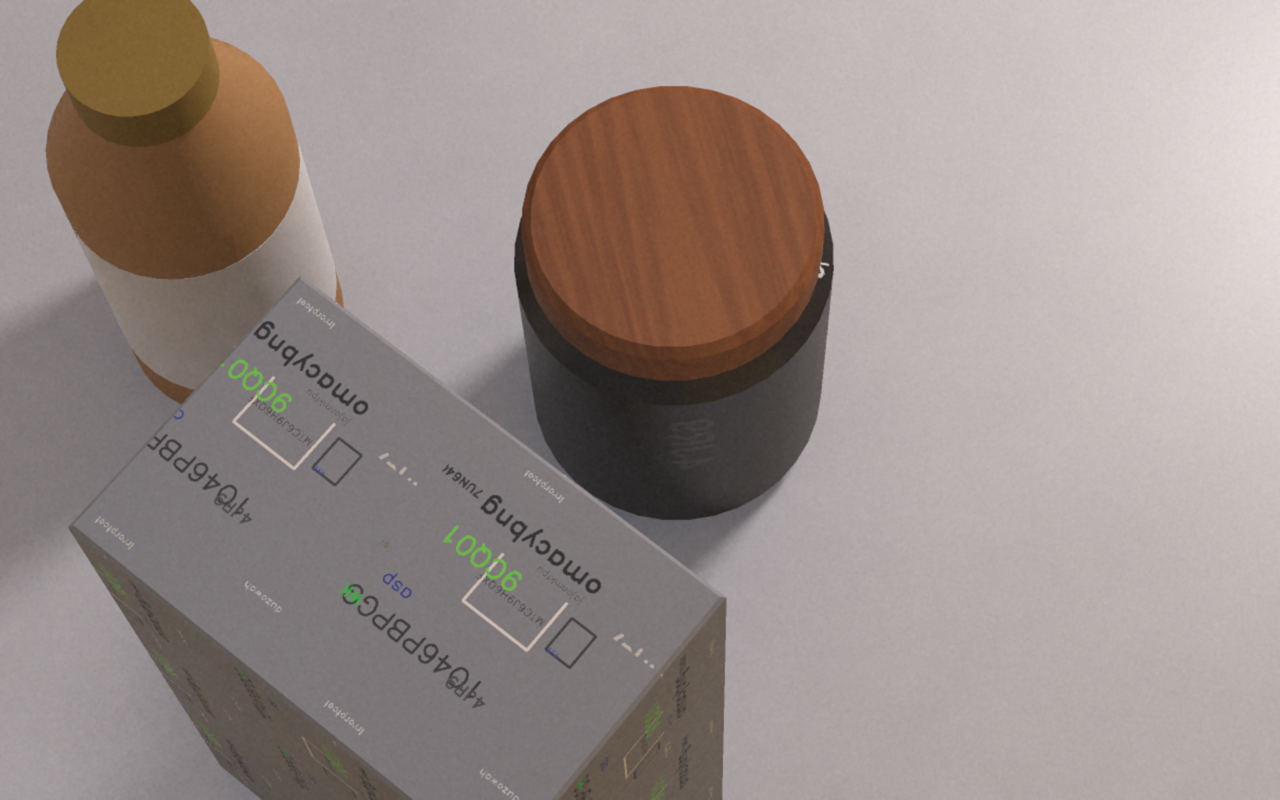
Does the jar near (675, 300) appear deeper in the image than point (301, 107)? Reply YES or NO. NO
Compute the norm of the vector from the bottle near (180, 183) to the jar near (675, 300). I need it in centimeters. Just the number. 10.2
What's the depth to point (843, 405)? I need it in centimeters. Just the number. 66.0
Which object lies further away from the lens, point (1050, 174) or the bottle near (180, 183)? point (1050, 174)
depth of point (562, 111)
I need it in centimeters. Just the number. 69.0
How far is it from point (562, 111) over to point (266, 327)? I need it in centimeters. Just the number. 21.2
